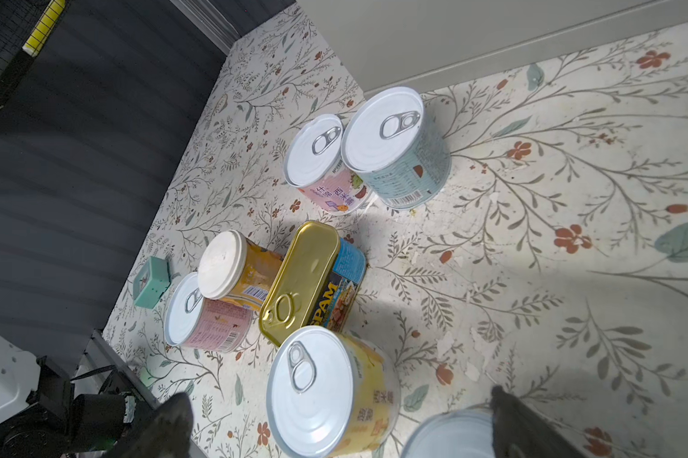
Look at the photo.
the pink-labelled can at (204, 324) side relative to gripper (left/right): left
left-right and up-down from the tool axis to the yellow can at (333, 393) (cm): left by 0.4; down by 7.6
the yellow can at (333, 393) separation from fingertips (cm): 10.0
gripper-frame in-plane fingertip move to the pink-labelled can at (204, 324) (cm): left by 13.7; down by 12.4
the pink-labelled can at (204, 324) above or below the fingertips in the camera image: above
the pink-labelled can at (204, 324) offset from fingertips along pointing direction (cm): 17.8
